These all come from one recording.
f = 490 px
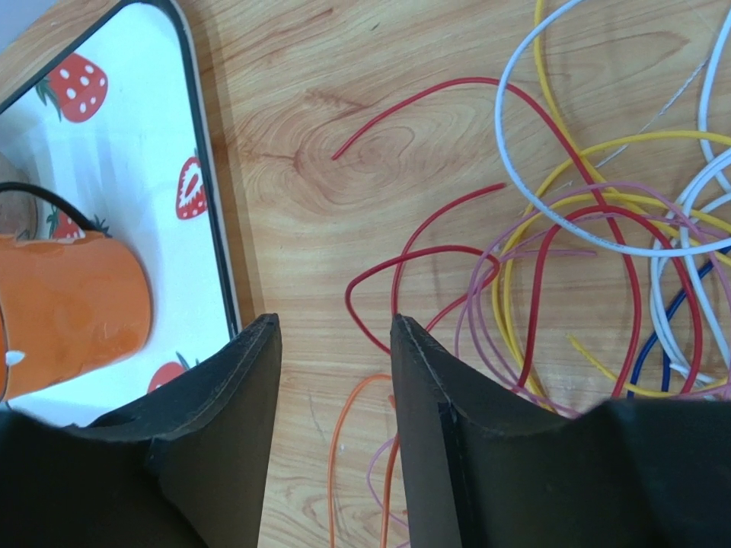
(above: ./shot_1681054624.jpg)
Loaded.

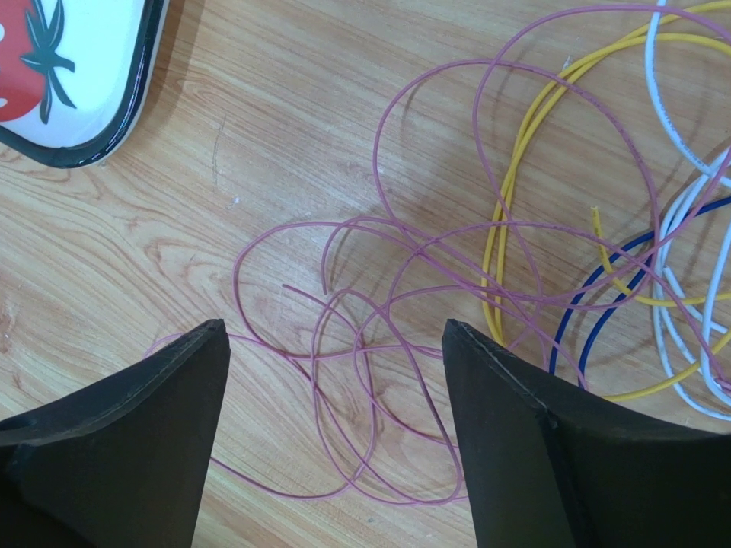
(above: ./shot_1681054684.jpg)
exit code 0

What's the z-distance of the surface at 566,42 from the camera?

149 millimeters

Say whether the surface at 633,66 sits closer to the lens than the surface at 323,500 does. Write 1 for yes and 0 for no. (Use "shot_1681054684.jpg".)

1

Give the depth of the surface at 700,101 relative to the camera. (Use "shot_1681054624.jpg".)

144 millimeters

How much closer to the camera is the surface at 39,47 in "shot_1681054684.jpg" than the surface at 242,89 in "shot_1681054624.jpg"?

48 millimeters

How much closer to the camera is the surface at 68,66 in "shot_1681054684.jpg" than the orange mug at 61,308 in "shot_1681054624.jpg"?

61 millimeters

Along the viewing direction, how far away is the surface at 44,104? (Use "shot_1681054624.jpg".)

342 millimeters

